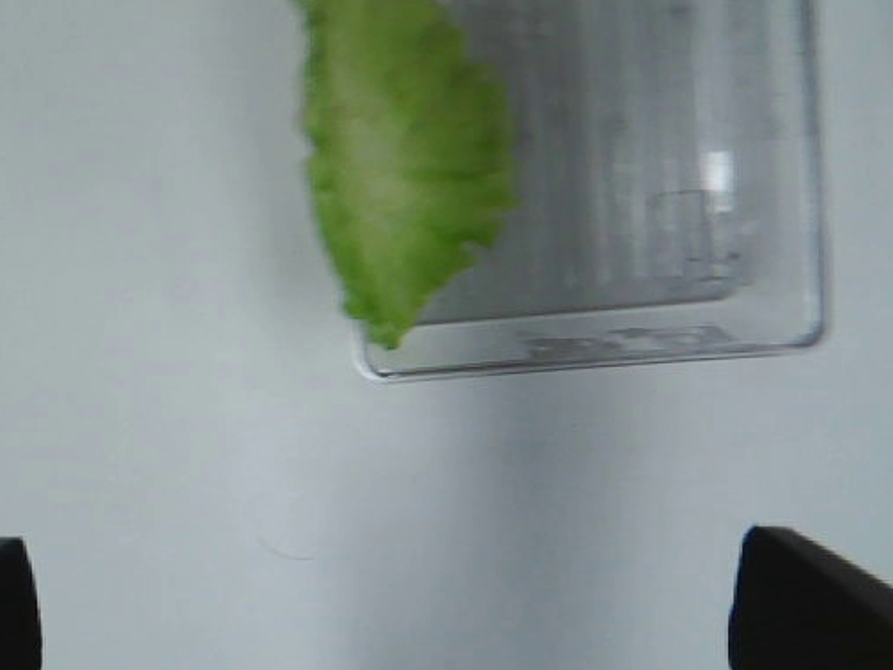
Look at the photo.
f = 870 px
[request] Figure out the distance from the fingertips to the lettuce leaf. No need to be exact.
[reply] From the end effector fingertips to the lettuce leaf it is 7 inches.
